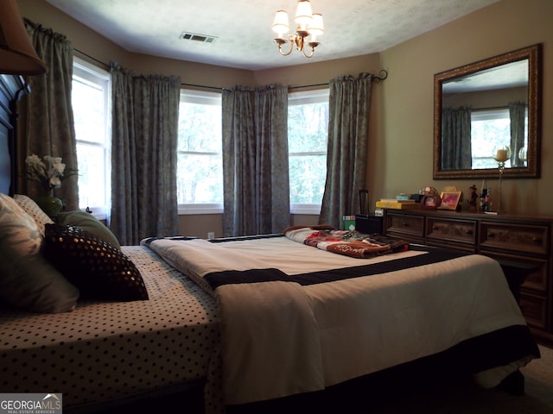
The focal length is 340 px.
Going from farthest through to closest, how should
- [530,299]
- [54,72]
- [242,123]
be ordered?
[242,123]
[54,72]
[530,299]

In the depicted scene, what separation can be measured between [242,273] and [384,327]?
0.61 meters

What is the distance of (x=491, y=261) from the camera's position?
1.80 meters

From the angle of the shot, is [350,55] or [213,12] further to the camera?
[350,55]

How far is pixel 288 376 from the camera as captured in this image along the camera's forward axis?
1094 mm

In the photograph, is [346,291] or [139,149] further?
[139,149]

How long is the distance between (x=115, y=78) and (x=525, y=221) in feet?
13.7

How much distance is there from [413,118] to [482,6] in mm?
1153

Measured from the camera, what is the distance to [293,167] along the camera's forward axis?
15.6 feet

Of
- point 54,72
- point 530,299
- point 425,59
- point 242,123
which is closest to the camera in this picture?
point 530,299

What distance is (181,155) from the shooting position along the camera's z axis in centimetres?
456

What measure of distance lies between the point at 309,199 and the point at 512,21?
283 centimetres

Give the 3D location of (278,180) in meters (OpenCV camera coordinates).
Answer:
(0.03, -0.36, 4.60)

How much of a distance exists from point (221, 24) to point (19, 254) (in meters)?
3.14

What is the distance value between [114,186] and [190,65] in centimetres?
192

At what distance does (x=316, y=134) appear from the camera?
4.68 m

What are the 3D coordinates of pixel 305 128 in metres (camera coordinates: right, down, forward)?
(0.41, -1.11, 4.73)

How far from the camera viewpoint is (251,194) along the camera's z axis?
465 cm

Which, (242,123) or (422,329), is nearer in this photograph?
(422,329)

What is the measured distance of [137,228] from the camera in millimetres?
4109

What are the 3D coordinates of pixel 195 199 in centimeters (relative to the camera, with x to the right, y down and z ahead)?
(-111, -10, 464)

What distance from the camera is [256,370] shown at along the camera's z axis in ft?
3.44

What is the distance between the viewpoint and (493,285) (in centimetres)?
172
